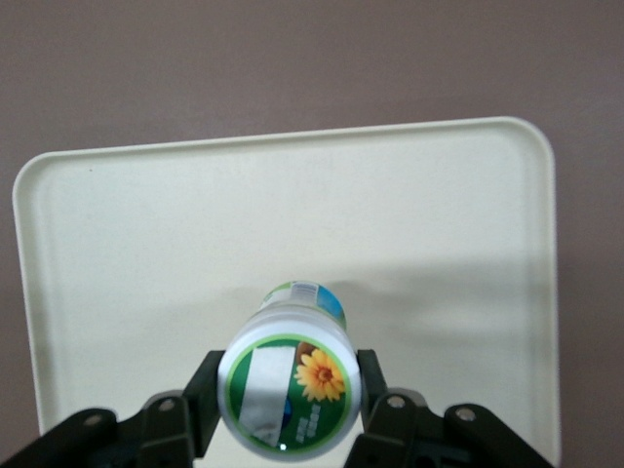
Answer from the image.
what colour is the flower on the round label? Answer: The flower is yellow-orange.
Please tell me the depth of the spot located at x=290, y=391 as seen from the camera. Use centimeters. No need to be exact. Answer: 13
please estimate depth for the cream tray located at x=146, y=234
Use centimeters. No need to be exact. Answer: 29
Tell me: the surface at x=297, y=407 or the surface at x=22, y=379, which is nearer the camera? Answer: surface at x=297, y=407
From the camera, how far is the surface at x=231, y=80? Use centimeters. No need to be exact. Answer: 28
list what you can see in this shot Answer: A white container with a green label, a pale tray and two black gripper fingers.
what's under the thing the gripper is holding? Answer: a cream tray on a brownish surface
